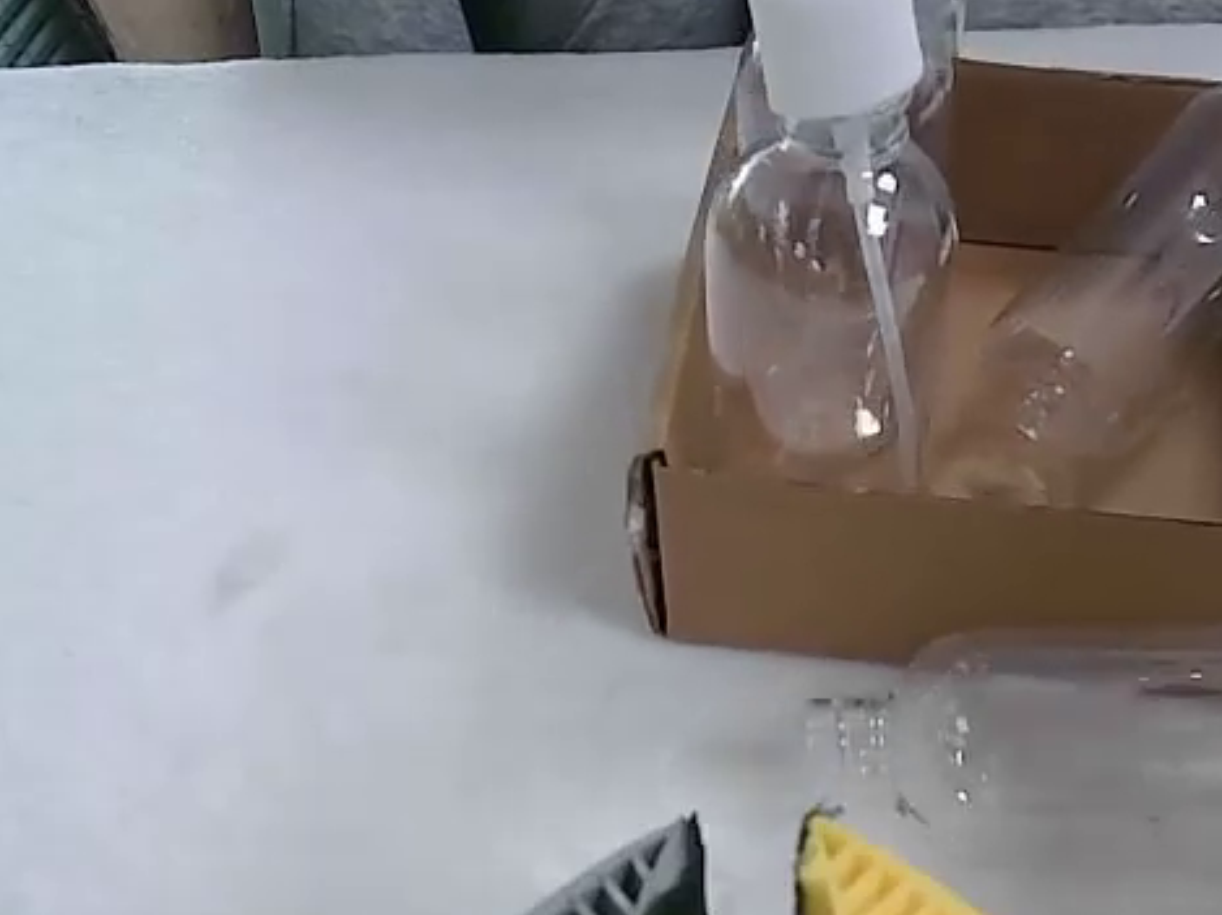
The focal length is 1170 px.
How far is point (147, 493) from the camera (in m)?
0.314
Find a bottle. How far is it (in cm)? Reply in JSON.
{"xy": [1087, 355], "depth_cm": 31.8}
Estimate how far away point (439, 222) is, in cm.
39.1
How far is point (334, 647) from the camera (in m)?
0.282
